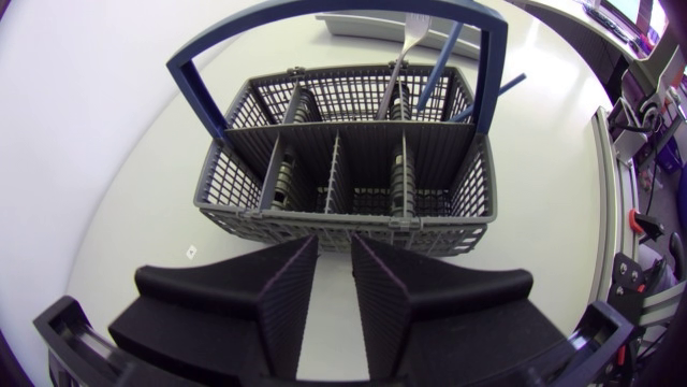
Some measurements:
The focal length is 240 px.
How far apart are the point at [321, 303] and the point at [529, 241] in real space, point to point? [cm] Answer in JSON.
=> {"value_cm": 24.3}
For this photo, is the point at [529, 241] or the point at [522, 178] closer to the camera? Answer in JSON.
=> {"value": "point at [529, 241]"}
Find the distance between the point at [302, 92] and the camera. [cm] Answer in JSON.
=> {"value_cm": 23.5}
